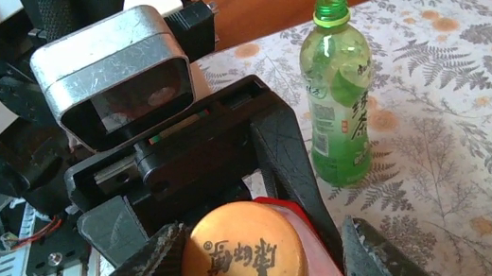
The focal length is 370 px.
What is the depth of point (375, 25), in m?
0.66
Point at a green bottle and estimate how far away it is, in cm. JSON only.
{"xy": [335, 88], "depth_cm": 32.7}
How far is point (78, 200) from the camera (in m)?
0.15
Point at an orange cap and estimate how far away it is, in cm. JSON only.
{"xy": [245, 267], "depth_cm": 8.1}
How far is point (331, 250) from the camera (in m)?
0.14
